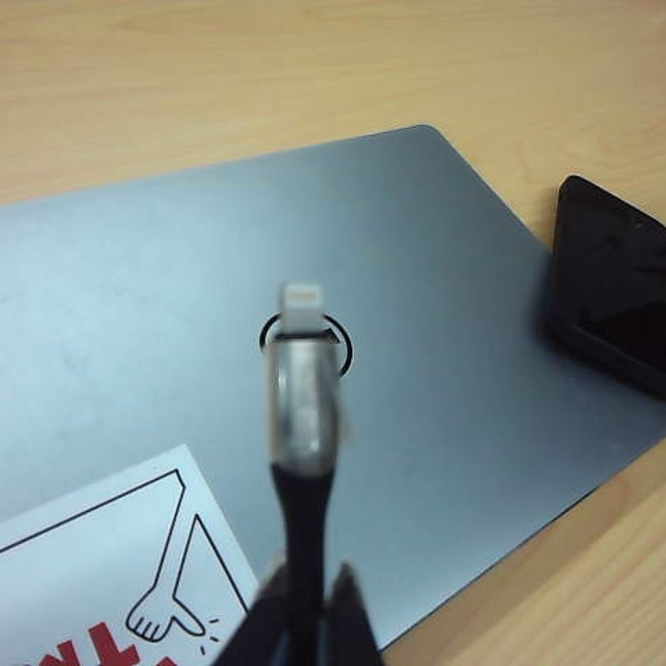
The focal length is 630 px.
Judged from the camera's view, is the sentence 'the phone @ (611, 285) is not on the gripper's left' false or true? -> True.
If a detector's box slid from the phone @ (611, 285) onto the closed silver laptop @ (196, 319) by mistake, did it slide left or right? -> Left.
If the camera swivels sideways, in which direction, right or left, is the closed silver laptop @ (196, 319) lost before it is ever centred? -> Right.
